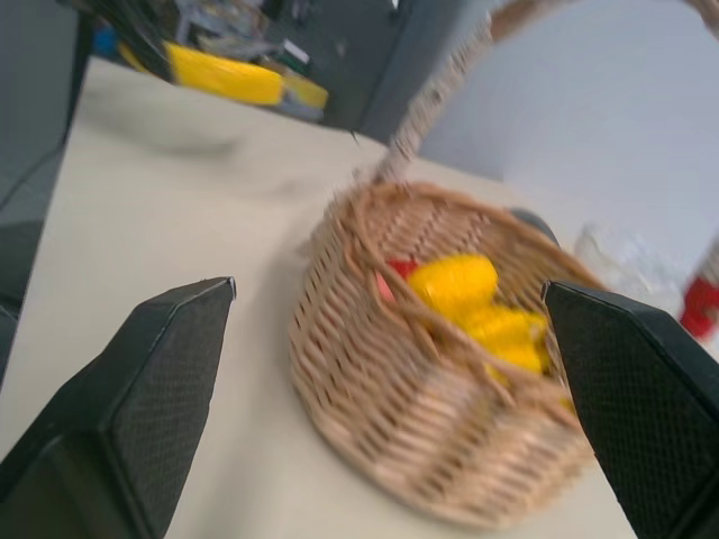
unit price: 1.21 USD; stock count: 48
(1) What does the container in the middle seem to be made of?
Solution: Woven wicker
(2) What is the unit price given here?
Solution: 1.21 USD
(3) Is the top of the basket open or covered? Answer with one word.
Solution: Open
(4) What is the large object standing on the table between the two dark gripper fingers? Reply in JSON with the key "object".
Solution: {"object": "basket"}
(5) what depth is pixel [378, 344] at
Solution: Its depth is about 7.8 in.
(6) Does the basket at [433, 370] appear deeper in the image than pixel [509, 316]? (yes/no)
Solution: No
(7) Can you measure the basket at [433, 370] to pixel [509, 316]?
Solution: I get 5.6 in.
